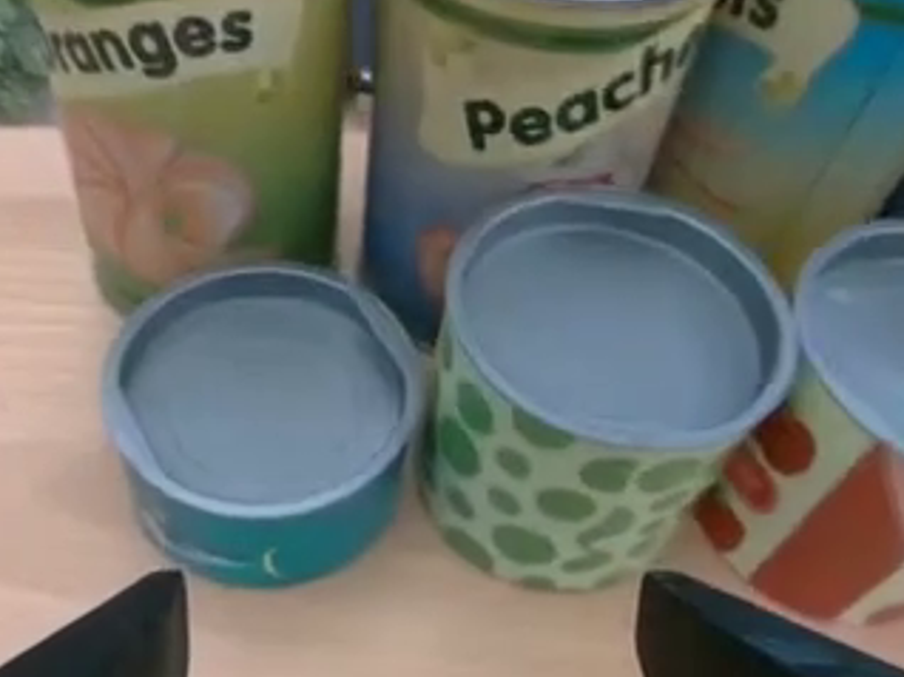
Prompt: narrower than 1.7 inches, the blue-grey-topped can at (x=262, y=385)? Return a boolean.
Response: false

